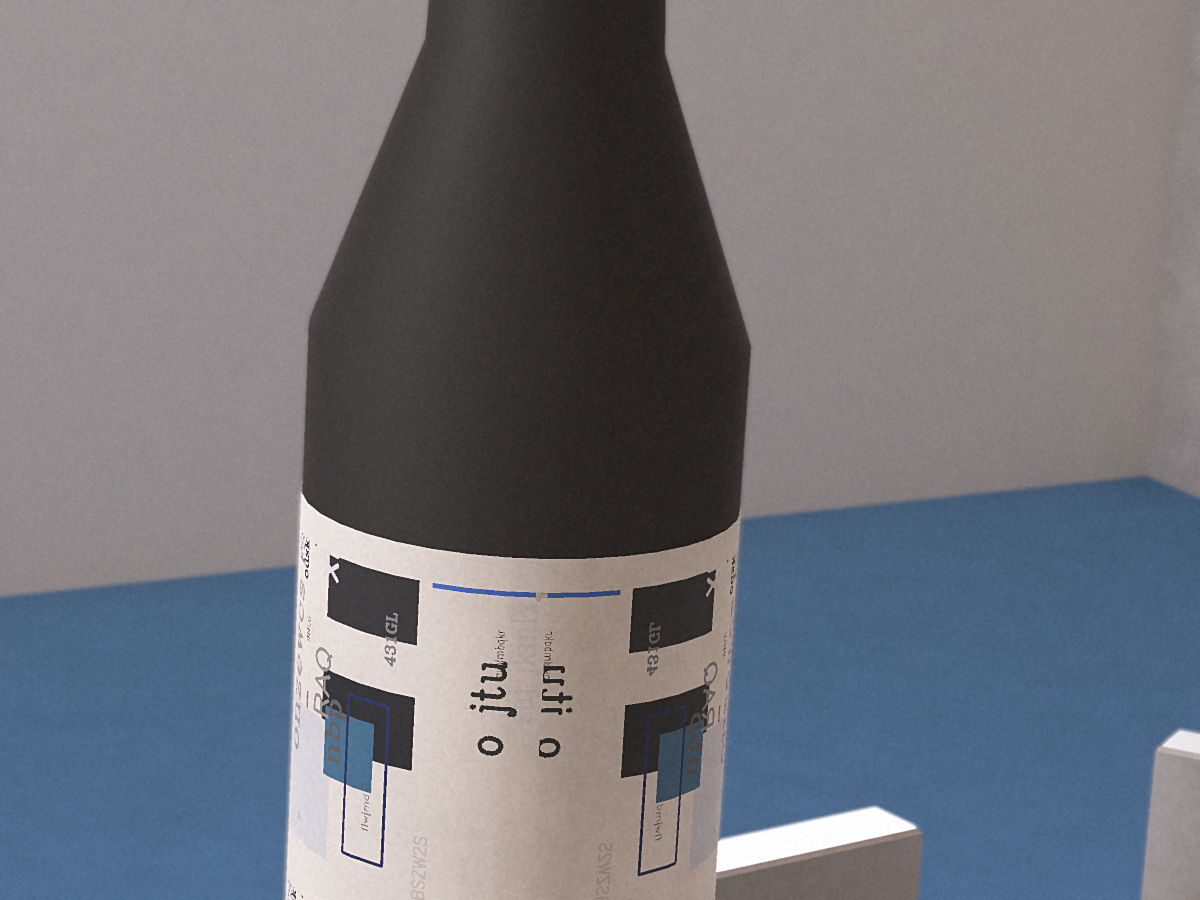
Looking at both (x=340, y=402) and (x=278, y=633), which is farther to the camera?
(x=278, y=633)

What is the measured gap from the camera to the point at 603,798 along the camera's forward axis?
1.724ft

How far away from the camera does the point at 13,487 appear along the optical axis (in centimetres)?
424.3

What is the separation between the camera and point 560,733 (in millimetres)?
521

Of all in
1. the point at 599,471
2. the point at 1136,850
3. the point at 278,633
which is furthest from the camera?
the point at 278,633

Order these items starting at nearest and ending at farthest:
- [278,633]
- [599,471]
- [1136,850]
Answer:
[599,471], [1136,850], [278,633]

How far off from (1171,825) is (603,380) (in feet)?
1.112

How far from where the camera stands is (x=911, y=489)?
4.849 meters

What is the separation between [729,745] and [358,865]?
340.9cm

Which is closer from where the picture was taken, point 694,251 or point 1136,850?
point 694,251

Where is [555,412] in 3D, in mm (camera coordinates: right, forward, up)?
(-6, 509, 5)

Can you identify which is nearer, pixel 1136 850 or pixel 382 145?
pixel 382 145

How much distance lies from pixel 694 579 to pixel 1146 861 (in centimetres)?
31.8

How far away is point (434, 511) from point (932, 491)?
14.347 feet

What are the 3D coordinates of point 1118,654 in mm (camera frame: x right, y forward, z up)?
(560, 4292, -221)

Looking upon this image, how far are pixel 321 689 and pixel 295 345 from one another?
3.852 m

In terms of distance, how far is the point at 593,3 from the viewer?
0.511 m

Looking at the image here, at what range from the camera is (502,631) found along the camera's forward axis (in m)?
0.516

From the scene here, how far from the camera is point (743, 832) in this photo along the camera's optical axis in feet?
12.111

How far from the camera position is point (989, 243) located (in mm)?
4814

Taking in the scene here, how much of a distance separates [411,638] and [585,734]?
0.086 ft

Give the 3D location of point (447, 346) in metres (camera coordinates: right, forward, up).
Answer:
(-0.020, 0.510, 0.013)

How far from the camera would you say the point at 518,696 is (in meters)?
0.519
